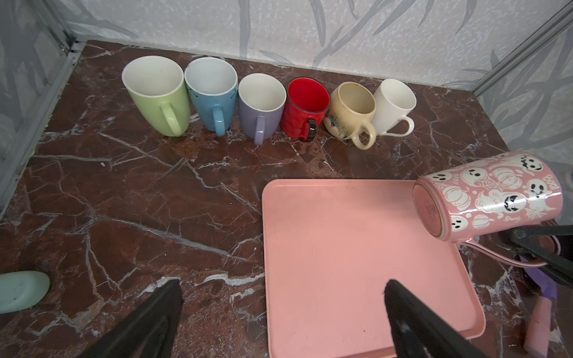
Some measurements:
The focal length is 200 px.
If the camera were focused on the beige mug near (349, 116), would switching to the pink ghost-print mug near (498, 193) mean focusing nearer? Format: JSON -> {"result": "yes"}
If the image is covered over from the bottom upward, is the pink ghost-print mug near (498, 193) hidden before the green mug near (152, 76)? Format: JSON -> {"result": "yes"}
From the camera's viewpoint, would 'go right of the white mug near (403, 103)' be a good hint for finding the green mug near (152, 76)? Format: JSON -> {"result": "no"}
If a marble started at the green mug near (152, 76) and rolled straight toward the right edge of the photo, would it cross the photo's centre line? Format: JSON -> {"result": "yes"}
